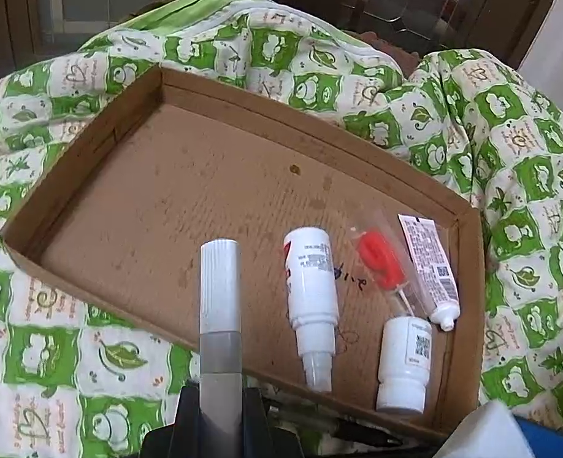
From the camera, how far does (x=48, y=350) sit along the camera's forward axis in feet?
0.56

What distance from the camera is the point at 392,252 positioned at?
25.9 centimetres

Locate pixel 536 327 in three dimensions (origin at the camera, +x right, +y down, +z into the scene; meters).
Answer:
(0.202, 0.063, 0.237)

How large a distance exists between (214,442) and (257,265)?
0.512 ft

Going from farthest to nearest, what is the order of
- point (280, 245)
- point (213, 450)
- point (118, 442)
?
point (280, 245) → point (118, 442) → point (213, 450)

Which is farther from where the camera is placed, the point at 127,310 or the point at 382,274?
the point at 382,274

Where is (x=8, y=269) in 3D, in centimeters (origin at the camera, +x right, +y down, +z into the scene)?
(-17.1, 1.9, 19.2)

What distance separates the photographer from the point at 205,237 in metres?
0.24

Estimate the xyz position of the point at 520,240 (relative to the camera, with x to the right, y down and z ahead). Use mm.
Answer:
(192, 0, 258)

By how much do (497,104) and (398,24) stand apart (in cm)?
87.1

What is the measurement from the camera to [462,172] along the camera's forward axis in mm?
331

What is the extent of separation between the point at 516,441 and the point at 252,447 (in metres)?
0.13

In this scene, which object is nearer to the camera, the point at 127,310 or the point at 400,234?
the point at 127,310

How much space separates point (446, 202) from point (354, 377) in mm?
185

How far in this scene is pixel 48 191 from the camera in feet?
0.66

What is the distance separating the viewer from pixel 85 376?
16.9 centimetres

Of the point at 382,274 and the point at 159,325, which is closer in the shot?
the point at 159,325

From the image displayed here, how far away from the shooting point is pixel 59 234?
0.21 m

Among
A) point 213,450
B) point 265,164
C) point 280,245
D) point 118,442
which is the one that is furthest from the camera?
point 265,164

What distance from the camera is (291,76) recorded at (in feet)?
1.03

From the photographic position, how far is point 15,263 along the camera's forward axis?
185mm

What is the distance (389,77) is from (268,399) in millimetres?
280

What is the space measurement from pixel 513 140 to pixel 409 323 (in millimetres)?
200
